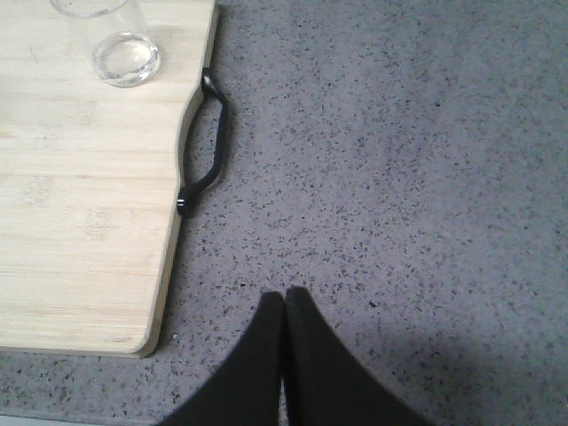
**Question:** Which one is less deep in the scene, the spot at (270, 51) or the black handle seen at (222, 131)? Tell me briefly.
**Answer:** Should be the black handle seen at (222, 131).

**Question:** Report the point-to-point distance between the spot at (104, 172) and the black handle seen at (222, 131). Tell me briefly.
**Answer:** Close to 7.7 cm.

**Question:** Please give distance of the spot at (535, 107) from the spot at (351, 213). Tell me briefly.
**Answer:** Just about 15.3 cm.

